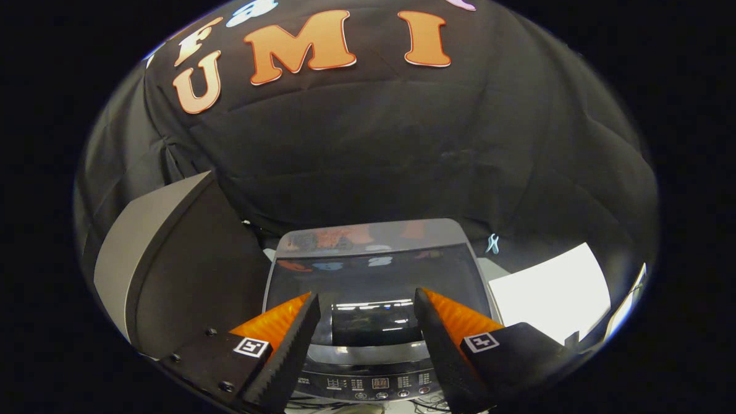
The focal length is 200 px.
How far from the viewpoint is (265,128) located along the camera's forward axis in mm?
625

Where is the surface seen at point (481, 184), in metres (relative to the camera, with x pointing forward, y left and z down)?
(0.821, -0.534, -0.125)

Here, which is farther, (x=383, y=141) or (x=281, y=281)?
(x=383, y=141)

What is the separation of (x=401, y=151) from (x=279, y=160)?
0.486 meters

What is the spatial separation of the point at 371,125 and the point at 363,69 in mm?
241

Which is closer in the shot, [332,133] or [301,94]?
[301,94]

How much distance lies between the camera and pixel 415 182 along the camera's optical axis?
0.818 meters

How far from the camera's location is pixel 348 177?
0.800m

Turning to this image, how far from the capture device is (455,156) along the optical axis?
28.76 inches

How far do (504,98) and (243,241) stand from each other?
0.982 m

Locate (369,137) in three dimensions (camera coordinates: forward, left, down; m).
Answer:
(0.679, -0.005, -0.288)

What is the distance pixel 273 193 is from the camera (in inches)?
34.02

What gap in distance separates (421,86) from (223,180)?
100.2 centimetres

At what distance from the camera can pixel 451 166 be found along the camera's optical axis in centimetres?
76.6

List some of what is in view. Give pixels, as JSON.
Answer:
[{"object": "washer", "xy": [369, 277]}]

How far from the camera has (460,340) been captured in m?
0.069

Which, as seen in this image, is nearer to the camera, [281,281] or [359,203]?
[281,281]

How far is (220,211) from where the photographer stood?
0.273 meters
